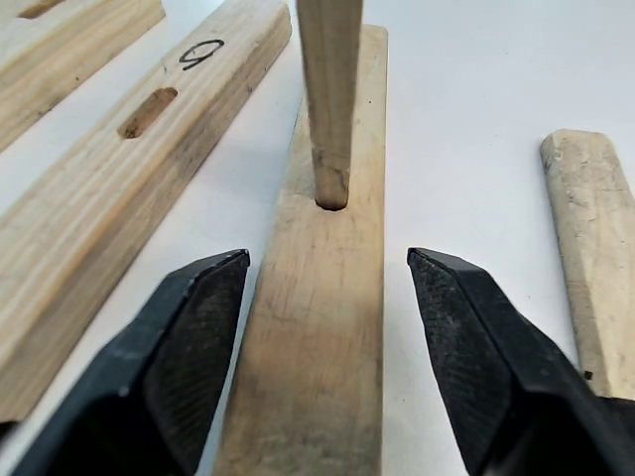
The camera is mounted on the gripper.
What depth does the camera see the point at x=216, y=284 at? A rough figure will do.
Depth: 0.08 metres.
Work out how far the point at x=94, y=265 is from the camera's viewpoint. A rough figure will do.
Maybe 0.10 metres.
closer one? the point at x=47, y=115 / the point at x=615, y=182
Looks like the point at x=615, y=182.
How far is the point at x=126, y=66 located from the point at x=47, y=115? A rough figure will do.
Best guess: 0.05 metres.
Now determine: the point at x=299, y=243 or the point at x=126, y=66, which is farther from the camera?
the point at x=126, y=66
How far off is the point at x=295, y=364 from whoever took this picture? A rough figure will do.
Close to 0.08 metres.
